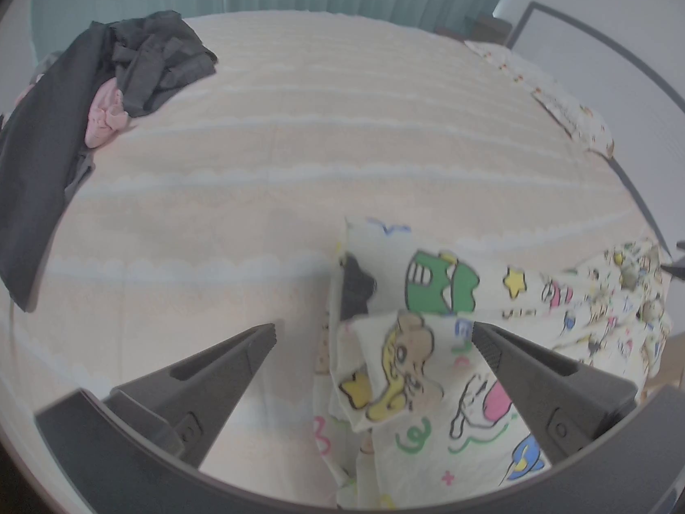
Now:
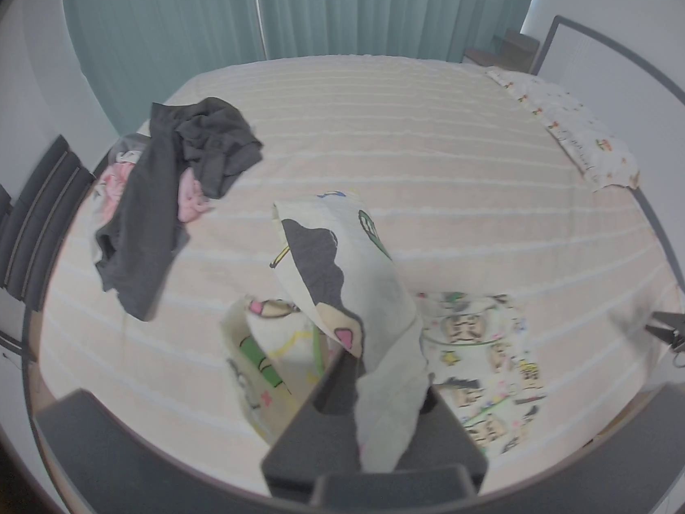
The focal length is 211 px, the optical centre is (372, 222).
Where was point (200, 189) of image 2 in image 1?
[122, 102]
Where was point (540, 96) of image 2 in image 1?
[520, 66]
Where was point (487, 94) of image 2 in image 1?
[468, 58]
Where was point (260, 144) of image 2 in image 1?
[214, 58]
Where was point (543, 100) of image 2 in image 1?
[523, 69]
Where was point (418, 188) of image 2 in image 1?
[431, 110]
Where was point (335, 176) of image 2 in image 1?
[320, 86]
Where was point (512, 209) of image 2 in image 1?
[528, 148]
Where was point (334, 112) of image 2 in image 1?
[310, 41]
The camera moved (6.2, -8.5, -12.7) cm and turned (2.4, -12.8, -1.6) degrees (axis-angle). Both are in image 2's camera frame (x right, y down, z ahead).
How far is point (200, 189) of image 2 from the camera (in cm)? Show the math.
Match in image 1: (122, 102)
Lens distortion: too large to triangulate
Depth ~ 33.2 cm
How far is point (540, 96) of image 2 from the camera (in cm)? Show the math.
Match in image 1: (520, 66)
Lens distortion: too large to triangulate
Depth ~ 61.3 cm
